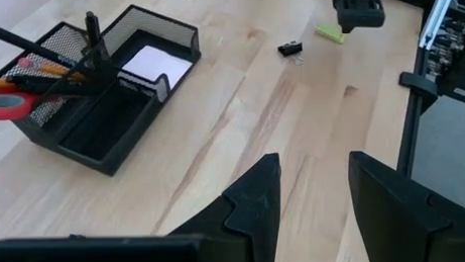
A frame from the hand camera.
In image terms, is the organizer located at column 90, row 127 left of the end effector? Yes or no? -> Yes
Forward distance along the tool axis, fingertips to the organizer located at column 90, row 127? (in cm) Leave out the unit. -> 24.9
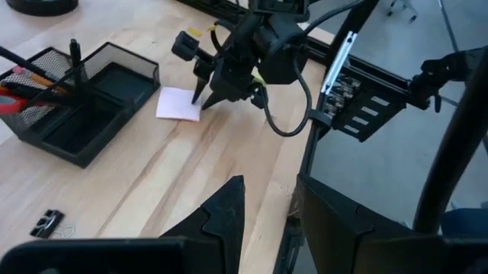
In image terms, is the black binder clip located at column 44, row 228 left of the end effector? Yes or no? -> Yes
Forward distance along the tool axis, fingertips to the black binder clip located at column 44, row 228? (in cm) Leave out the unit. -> 14.1
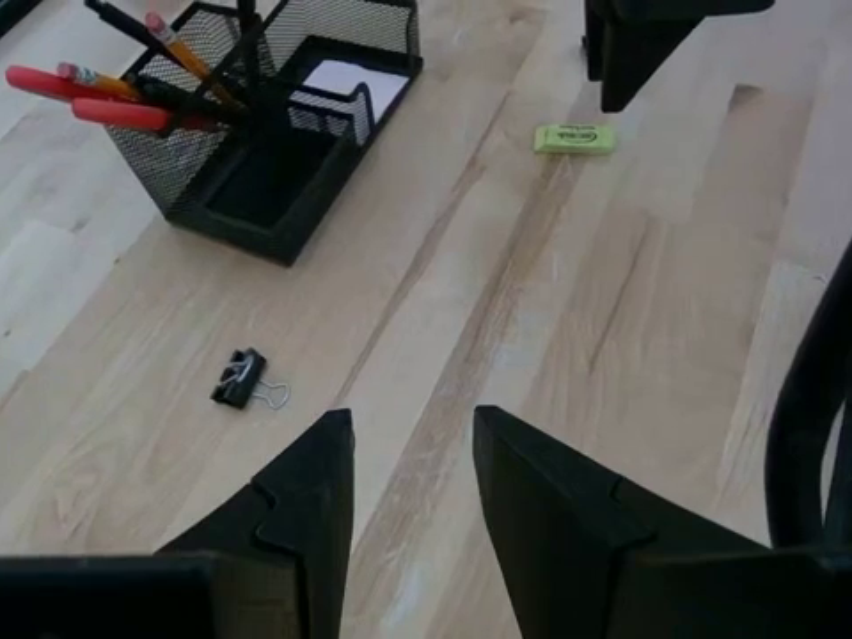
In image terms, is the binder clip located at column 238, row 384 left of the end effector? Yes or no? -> Yes
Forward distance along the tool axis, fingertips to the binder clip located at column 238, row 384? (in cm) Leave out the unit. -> 19.5
